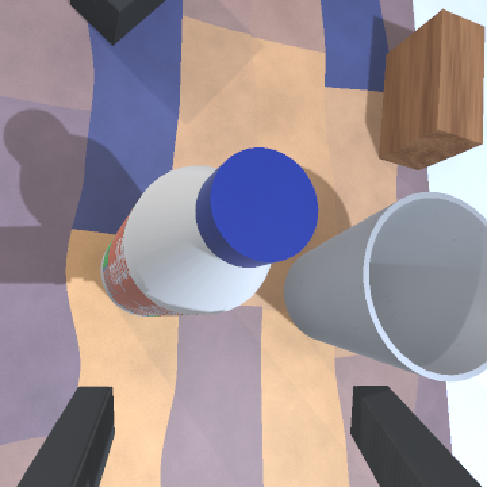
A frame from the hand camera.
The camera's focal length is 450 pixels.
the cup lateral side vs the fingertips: right
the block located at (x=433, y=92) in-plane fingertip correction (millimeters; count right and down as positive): [145, -115]
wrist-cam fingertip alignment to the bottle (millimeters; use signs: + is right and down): [-2, -57]
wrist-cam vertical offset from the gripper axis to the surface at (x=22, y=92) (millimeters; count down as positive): -111
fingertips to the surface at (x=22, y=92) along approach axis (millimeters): 159
